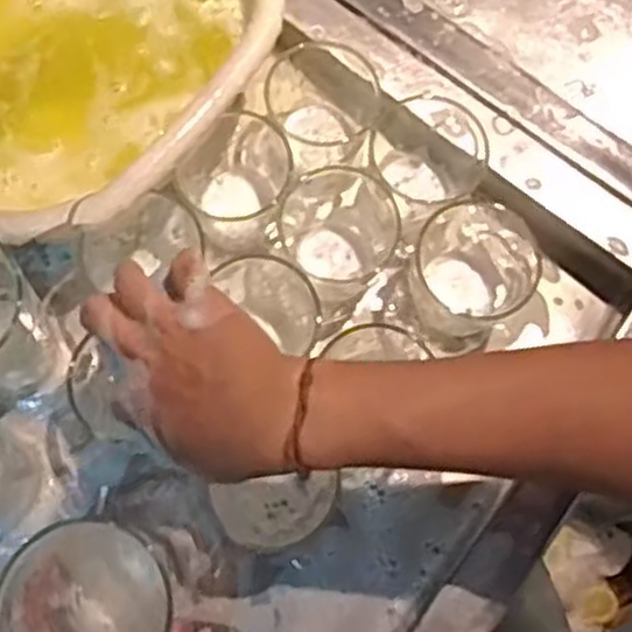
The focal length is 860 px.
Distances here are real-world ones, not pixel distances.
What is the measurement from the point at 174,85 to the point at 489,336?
0.28 m

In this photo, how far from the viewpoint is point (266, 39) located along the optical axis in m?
0.53

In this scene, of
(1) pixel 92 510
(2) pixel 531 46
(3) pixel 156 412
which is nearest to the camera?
(3) pixel 156 412

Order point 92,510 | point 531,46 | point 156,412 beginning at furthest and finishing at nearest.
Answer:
point 531,46
point 92,510
point 156,412

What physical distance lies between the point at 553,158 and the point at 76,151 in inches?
12.88

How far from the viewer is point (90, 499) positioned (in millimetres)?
587

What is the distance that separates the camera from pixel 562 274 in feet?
2.08

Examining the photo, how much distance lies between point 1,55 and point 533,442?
422 millimetres

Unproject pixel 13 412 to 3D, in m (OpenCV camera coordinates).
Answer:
(-0.207, 0.063, 0.597)

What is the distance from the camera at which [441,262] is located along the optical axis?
2.006 feet

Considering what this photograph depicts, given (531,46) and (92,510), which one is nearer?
(92,510)

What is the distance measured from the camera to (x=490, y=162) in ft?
1.96

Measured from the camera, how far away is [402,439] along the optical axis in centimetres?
39.0

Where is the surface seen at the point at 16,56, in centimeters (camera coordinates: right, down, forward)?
(-20.2, -17.6, 56.1)

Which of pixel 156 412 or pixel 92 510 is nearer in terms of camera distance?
pixel 156 412

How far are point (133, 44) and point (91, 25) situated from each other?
1.27 inches

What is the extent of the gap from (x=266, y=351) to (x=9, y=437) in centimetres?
25.1

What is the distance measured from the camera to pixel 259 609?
583 mm

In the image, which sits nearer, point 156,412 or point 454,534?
point 156,412

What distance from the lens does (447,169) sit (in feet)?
2.06

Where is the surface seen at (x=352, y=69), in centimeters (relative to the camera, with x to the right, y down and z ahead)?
(2.7, -18.2, 61.8)

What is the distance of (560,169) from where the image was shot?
601mm

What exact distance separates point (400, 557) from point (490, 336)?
0.530ft
